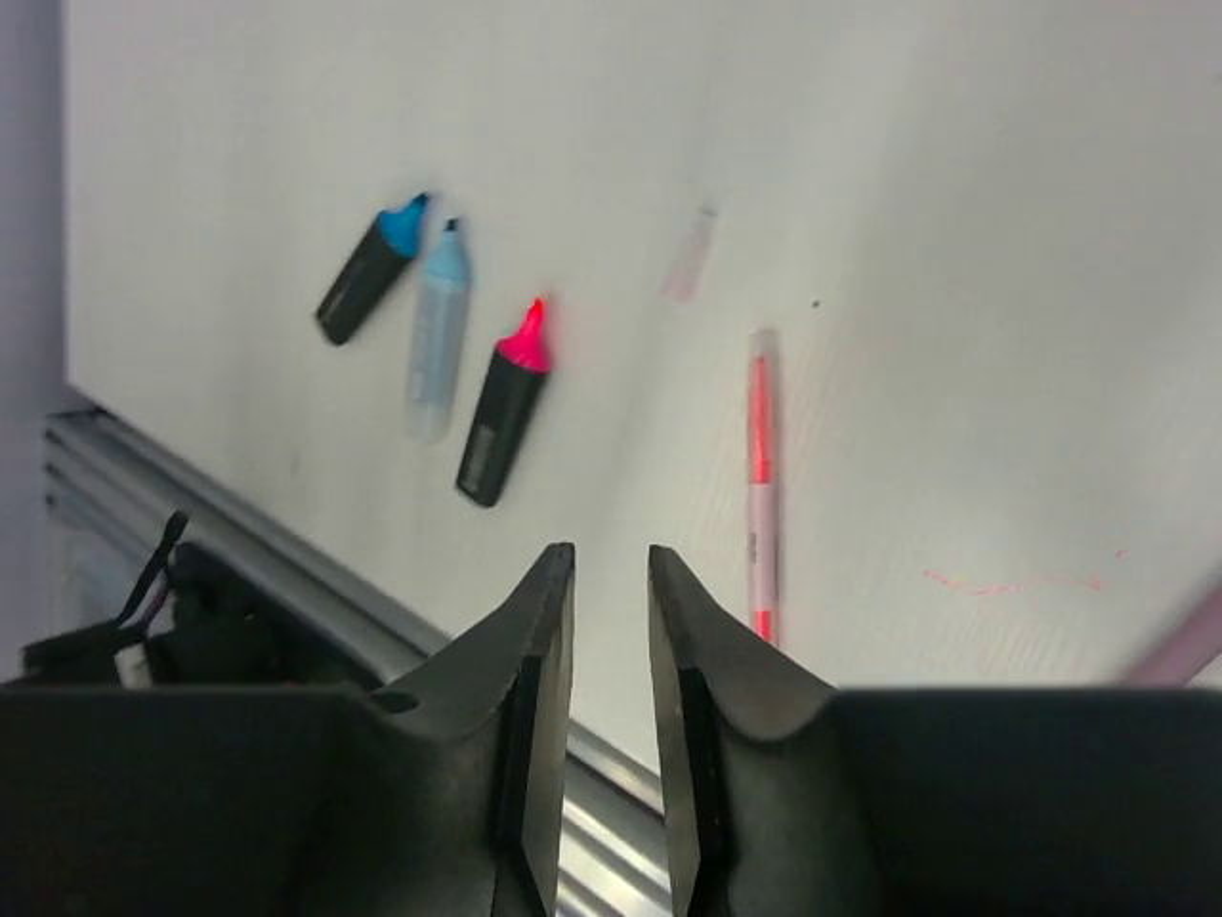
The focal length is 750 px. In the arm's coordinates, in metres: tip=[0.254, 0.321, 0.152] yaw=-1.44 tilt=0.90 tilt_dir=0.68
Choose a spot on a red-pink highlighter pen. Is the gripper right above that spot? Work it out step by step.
Red-pink highlighter pen: at (760, 421)
Where the gripper would land: (831, 473)
Error right in the picture: about -0.025 m
Error up in the picture: about 0.018 m
Picture right, in the arm's axes = (cos(yaw), sin(yaw)) = (cos(-1.44), sin(-1.44)) = (0.130, -0.991)
Picture up, in the arm's axes = (-sin(yaw), cos(yaw)) = (0.991, 0.130)
Move = error right * picture right + error up * picture up = -0.025 * (0.130, -0.991) + 0.018 * (0.991, 0.130) = (0.015, 0.027) m
New position = tip + move = (0.254, 0.321) + (0.015, 0.027) = (0.269, 0.348) m
Length of the move = sqrt(0.015^2 + 0.027^2) = 0.031 m
Lined up (within 0.02 m)? 0.031 >= 0.02, so no
